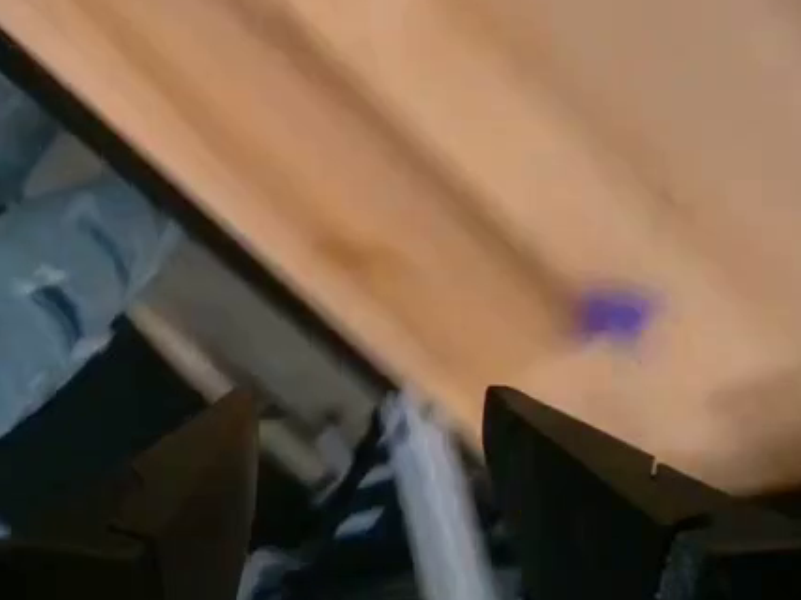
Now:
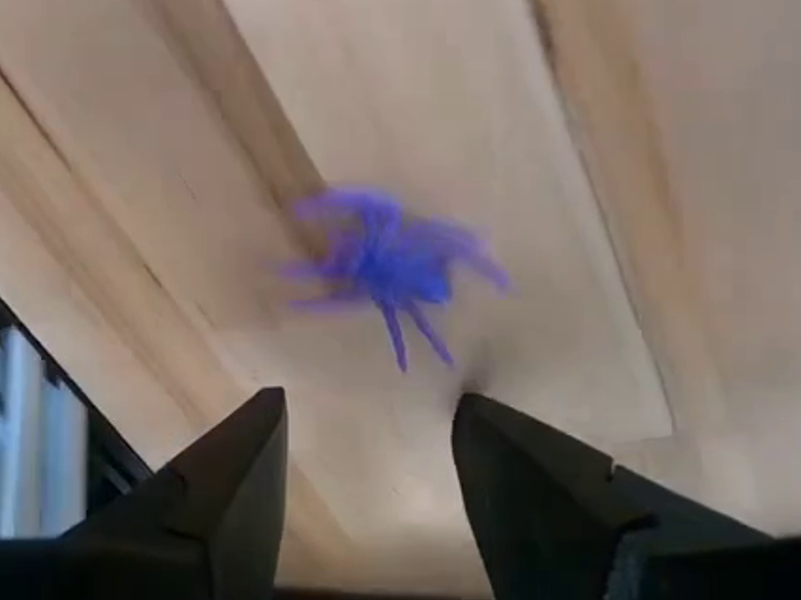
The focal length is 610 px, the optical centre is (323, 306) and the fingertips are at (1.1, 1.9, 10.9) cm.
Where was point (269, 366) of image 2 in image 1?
[561, 379]
